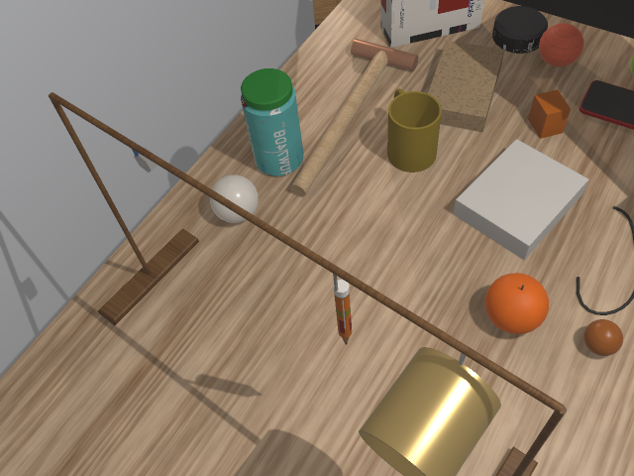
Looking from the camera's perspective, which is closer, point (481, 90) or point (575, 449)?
point (575, 449)

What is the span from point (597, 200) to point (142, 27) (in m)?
0.722

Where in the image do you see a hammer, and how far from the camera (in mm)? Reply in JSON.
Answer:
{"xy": [351, 106], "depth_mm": 1012}

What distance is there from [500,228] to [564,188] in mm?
110

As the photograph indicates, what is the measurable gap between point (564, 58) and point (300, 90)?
41.5 cm

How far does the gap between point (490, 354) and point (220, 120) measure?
757 millimetres

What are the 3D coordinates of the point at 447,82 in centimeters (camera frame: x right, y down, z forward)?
(20.1, -23.9, 101.4)

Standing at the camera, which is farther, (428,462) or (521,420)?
(521,420)

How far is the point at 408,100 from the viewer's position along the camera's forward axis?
0.938 m

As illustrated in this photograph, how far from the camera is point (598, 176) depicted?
3.063 ft

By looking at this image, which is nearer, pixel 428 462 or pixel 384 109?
pixel 428 462

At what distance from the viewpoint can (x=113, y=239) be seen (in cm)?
117.4

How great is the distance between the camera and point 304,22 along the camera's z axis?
1444 mm

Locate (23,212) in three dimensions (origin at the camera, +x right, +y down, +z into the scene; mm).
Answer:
(-430, -37, 964)

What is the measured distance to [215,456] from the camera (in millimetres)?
750

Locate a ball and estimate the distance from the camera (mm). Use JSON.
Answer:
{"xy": [237, 194], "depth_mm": 883}

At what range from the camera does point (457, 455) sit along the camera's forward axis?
448 mm

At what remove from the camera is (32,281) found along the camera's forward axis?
3.409ft

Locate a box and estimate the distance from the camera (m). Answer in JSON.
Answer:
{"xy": [520, 197], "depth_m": 0.879}

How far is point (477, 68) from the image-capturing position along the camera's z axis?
1026mm
